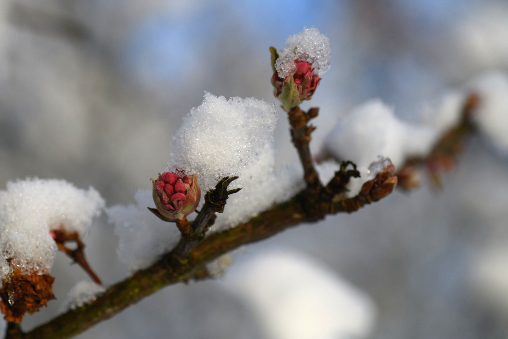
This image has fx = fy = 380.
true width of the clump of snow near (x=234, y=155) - 0.8 inches
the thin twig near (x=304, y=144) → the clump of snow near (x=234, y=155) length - 1.0 inches
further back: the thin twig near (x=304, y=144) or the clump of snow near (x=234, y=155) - the thin twig
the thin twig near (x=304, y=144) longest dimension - 0.8 inches
